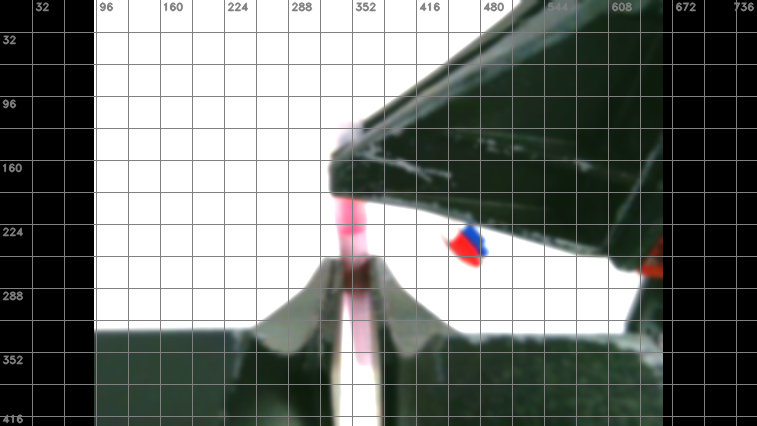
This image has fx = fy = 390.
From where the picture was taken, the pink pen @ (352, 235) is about 13.9 centimeters away.
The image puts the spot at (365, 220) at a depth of 13.9 centimeters.
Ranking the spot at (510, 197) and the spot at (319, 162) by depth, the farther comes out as the spot at (319, 162).
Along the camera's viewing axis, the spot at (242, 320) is 26.9 centimeters out.
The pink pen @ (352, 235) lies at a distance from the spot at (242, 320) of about 17.1 centimeters.
